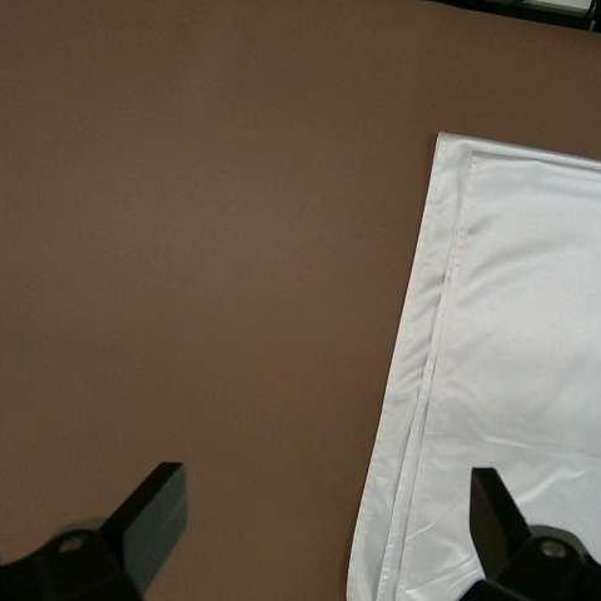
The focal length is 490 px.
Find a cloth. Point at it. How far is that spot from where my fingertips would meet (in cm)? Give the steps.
Where the fingertips would meet: pixel (329, 489), depth ~ 16.4 cm
Cloth: pixel (574, 357), depth ~ 60.6 cm
Forward = object depth - fingertip depth = 60.6 - 16.4 = 44.2 cm
Right of the fingertips ~ 27.9 cm
Down from the fingertips ~ 0.2 cm
Total distance = sqrt(forward**2 + right**2 + down**2) = sqrt(44.2**2 + 27.9**2 + 0.2**2) = 52.3 cm
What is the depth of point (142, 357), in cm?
60.7
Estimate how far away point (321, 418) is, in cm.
61.1
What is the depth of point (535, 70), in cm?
59.0
